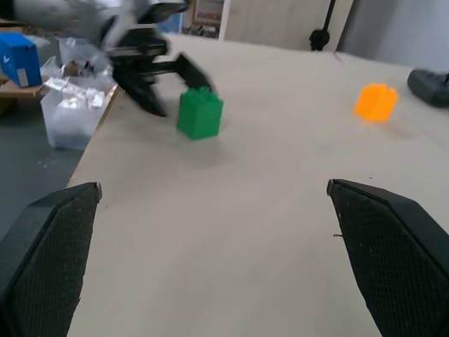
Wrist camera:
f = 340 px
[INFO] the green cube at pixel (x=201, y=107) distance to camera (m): 0.324
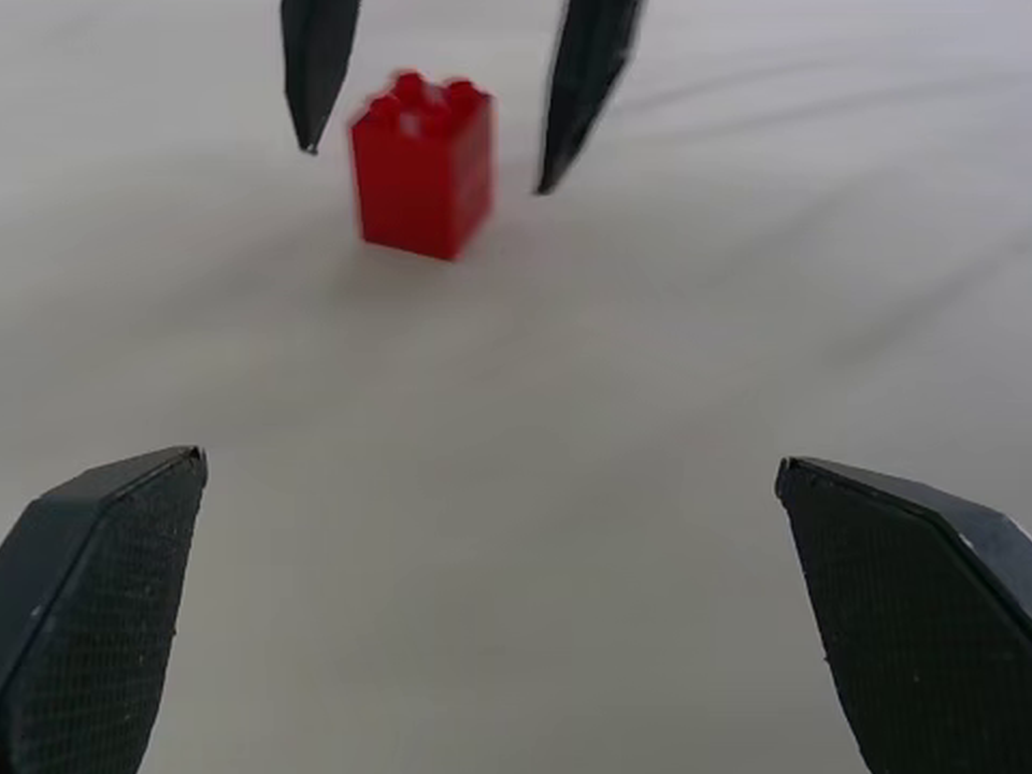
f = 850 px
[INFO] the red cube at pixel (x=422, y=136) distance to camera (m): 0.250
